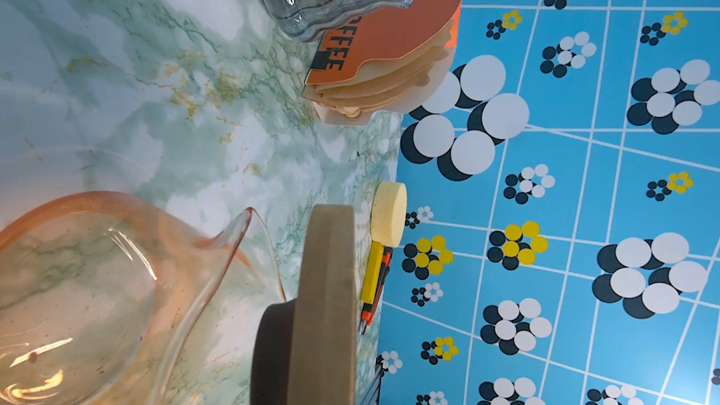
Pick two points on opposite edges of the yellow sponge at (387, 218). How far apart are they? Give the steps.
True size ≈ 9.4 cm
Edge pixels: (383, 244), (393, 182)
Size in pixels = √((393 - 383)² + (244 - 182)²) = 63 px
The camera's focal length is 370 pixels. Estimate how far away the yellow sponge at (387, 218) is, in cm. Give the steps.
Depth = focal length · true size / size in pixels = 370 · 9.4 / 63 = 55.2 cm
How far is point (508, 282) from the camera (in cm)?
70.2
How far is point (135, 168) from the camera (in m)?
0.184
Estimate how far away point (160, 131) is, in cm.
19.4
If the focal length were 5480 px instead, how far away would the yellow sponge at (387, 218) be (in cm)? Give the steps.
Depth = focal length · true size / size in pixels = 5480 · 9.4 / 63 = 817.7 cm
